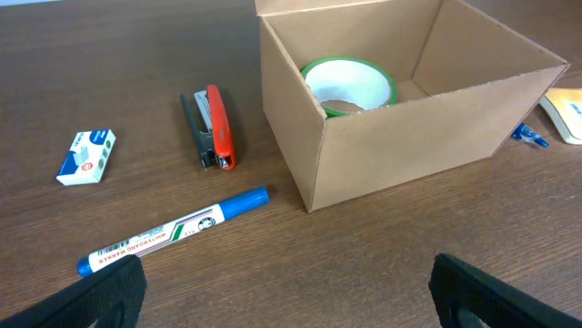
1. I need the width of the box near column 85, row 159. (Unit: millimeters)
35
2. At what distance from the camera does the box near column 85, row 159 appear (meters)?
0.249
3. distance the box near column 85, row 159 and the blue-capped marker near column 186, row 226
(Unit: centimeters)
11.5
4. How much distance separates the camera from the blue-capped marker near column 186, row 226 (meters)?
0.216
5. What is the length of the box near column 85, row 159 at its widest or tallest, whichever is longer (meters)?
0.053
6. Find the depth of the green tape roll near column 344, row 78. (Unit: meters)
0.281
